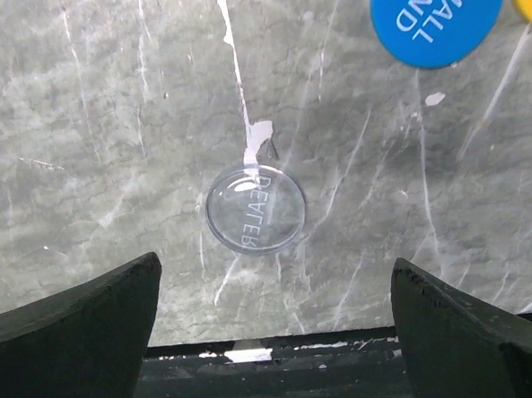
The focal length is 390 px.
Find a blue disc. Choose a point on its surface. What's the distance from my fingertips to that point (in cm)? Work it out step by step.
Where the fingertips would meet: at (275, 263), depth ≈ 14.9 cm
Blue disc: at (431, 30), depth ≈ 15.3 cm
Forward = object depth - fingertip depth = 15.3 - 14.9 = 0.4 cm
Right of the fingertips ≈ 6.1 cm
Down from the fingertips ≈ -9.2 cm
Total distance = √(forward² + right² + down²) = √(0.4² + 6.1² + (-9.2)²) = 11.0 cm
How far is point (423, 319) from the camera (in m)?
0.11
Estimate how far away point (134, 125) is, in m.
0.18
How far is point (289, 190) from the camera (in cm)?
19.1
